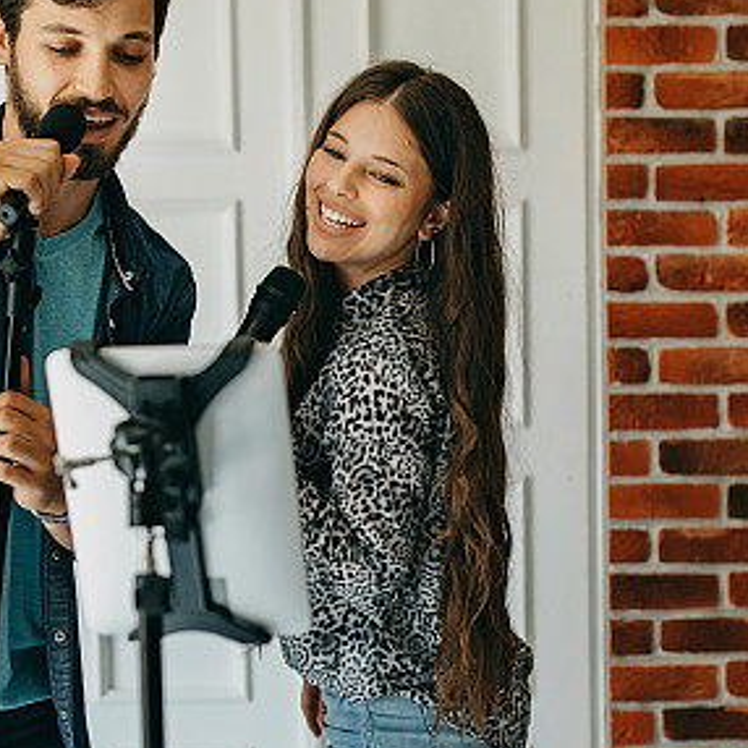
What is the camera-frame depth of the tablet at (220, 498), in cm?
127.4
